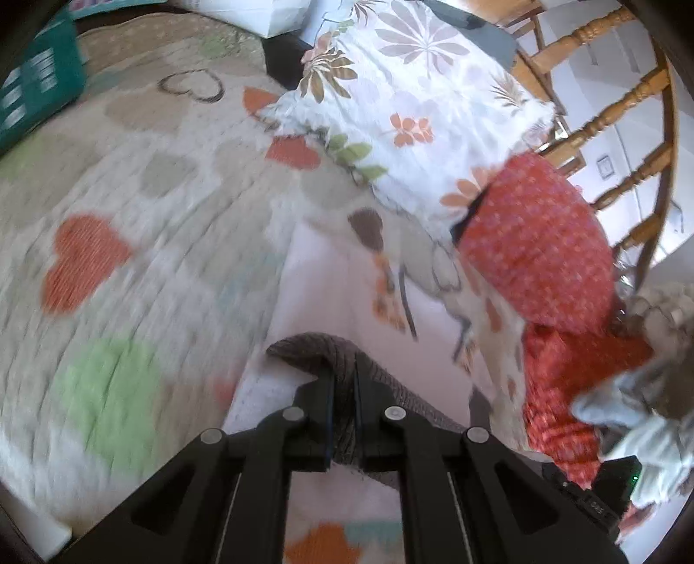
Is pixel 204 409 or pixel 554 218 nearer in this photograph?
pixel 204 409

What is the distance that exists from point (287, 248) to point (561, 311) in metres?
0.833

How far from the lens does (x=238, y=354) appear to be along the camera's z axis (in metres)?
0.200

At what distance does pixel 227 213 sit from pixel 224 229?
2.1cm

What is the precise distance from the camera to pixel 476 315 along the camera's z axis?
0.502 metres

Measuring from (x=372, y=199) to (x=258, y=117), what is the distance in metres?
0.227

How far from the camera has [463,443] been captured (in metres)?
0.063

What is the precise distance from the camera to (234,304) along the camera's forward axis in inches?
8.54

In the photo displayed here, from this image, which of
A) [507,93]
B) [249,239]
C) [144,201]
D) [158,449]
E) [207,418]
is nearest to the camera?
[158,449]

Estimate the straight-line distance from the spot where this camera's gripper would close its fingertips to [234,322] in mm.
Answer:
122

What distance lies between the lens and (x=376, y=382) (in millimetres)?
105

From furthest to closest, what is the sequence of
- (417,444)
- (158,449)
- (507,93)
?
(507,93) → (158,449) → (417,444)

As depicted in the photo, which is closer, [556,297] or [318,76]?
[318,76]

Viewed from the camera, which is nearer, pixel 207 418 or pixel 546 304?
pixel 207 418

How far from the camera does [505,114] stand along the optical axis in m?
0.335

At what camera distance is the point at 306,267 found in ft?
0.929

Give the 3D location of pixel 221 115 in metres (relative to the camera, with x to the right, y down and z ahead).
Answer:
(-0.168, -0.238, 0.279)

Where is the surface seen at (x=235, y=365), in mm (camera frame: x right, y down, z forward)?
(-86, 60, 194)

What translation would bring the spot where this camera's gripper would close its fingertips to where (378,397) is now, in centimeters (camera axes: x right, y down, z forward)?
(1.3, 0.6, -3.7)

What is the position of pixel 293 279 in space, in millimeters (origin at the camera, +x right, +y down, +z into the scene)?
(-51, -10, 267)

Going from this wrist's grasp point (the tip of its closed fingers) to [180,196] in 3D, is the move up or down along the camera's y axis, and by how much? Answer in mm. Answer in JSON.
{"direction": "up", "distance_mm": 126}

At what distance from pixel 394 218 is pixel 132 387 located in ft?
1.415

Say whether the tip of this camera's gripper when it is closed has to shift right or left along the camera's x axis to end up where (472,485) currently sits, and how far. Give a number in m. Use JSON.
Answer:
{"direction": "right", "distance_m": 0.034}

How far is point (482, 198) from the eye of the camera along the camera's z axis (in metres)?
0.516

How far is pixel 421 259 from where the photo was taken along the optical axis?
0.446m

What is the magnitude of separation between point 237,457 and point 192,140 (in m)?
0.320

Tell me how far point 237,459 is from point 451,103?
19.76 inches
